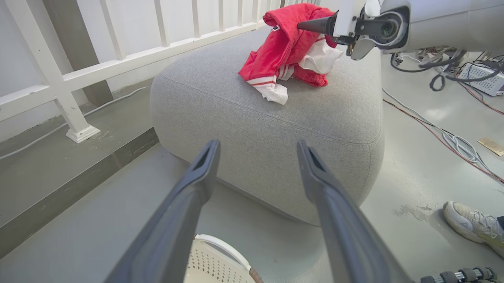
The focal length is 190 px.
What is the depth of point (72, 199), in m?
0.484
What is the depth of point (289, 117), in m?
0.343
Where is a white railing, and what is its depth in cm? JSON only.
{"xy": [118, 66], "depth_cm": 60.2}
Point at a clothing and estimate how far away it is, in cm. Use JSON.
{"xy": [283, 50], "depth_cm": 32.4}
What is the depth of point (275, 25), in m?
0.339
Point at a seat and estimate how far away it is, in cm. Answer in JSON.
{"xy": [236, 110], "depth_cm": 36.7}
